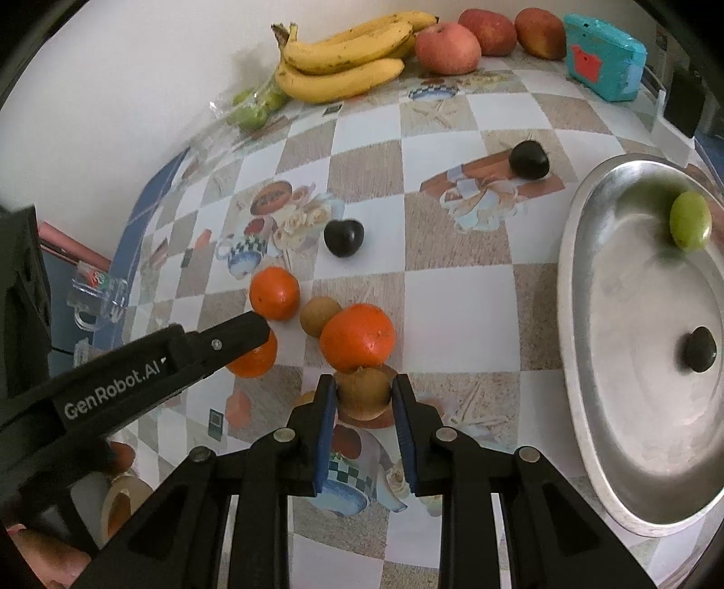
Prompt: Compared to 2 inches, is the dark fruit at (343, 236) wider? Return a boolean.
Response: false

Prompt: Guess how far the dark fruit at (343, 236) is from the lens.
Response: 17.3 centimeters

